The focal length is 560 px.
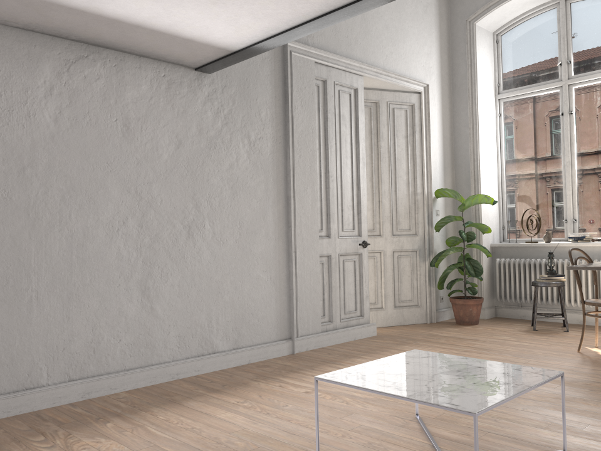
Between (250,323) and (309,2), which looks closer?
(309,2)

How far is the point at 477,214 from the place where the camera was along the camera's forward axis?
7.04 m

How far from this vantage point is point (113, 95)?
4029 millimetres

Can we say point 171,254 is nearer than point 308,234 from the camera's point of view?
Yes

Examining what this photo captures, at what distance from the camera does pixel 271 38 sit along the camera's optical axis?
151 inches

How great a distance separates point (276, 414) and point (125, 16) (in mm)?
2614

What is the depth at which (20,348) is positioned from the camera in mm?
3535

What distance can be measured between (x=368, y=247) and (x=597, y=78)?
3.32 metres

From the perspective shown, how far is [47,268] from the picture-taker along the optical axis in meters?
3.67

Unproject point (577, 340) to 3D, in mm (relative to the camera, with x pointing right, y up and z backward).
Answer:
(2724, -1128, -5471)

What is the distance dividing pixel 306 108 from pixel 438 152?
237 cm

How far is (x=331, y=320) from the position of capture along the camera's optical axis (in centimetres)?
559

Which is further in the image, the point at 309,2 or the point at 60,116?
the point at 60,116

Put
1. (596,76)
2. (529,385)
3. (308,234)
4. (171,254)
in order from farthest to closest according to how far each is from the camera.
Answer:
(596,76), (308,234), (171,254), (529,385)

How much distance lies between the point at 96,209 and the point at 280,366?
195 centimetres

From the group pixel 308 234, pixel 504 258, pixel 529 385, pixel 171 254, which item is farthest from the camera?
pixel 504 258

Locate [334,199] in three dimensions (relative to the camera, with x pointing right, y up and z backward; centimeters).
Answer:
(35, 26, -568)

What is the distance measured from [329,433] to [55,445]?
1459 millimetres

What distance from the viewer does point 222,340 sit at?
463cm

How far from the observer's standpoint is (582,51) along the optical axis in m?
6.63

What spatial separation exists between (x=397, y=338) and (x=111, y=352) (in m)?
3.01

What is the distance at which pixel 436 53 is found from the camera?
279 inches

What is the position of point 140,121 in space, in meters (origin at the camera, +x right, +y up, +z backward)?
(-1.20, 0.78, -4.17)
